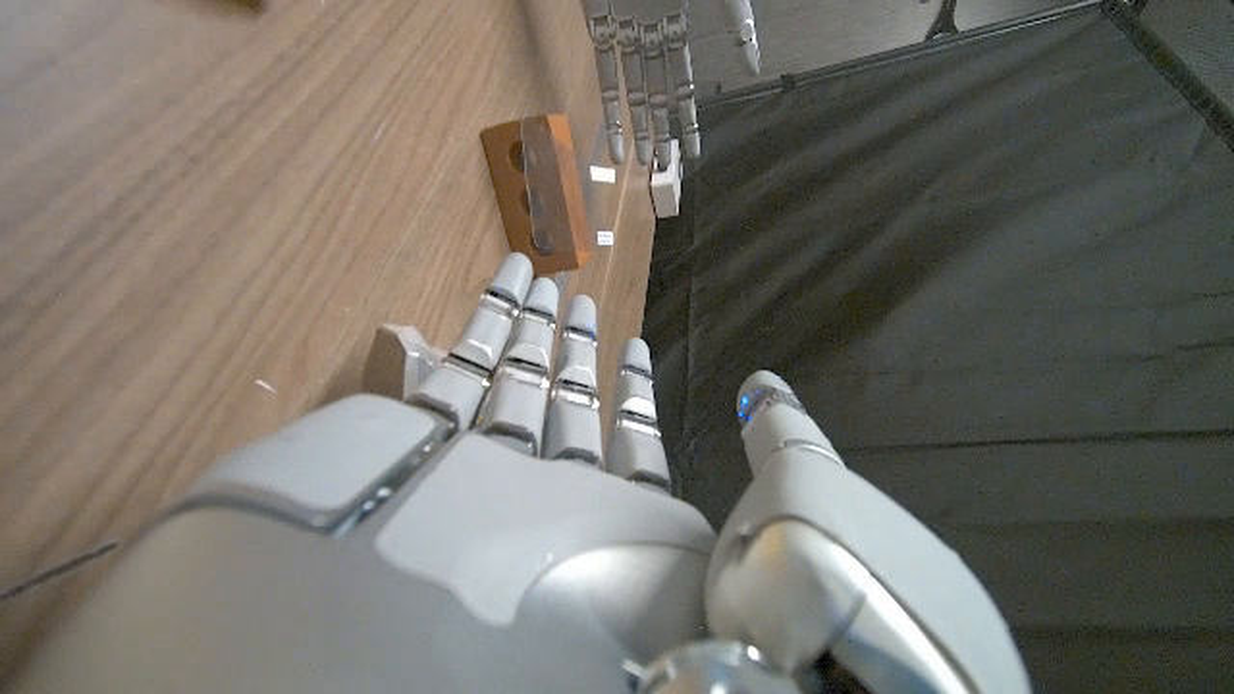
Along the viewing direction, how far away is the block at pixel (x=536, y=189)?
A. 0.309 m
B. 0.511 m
A
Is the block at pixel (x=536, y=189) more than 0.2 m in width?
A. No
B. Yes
A
